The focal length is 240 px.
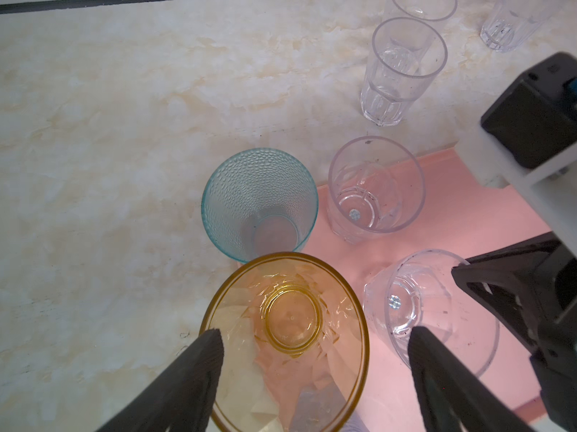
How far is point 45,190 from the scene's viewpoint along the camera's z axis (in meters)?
0.305

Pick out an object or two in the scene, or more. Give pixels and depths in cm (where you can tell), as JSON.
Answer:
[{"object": "desk", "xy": [75, 149], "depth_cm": 32.0}, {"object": "teal glass", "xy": [259, 205]}, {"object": "amber glass", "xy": [285, 337]}]

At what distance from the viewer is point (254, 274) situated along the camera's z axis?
0.447ft

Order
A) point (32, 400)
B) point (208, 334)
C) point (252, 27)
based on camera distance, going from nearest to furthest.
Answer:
point (208, 334)
point (32, 400)
point (252, 27)

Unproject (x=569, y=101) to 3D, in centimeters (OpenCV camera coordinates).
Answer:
(10.7, -4.1, 7.9)

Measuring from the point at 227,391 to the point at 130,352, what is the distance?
7.25 inches

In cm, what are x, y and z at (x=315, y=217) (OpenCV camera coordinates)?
(2.0, 0.0, 16.3)

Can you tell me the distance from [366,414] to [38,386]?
0.986ft

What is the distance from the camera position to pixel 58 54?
363 millimetres

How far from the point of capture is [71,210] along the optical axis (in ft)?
0.978

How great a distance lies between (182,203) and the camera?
0.971ft

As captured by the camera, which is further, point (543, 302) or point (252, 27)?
point (252, 27)

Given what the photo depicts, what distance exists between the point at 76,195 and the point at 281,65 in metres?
0.300

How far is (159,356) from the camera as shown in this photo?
9.96 inches

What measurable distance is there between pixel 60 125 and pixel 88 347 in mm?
253

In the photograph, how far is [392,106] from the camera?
276mm

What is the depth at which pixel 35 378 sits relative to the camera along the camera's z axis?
253mm

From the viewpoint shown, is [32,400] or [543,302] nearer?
[543,302]
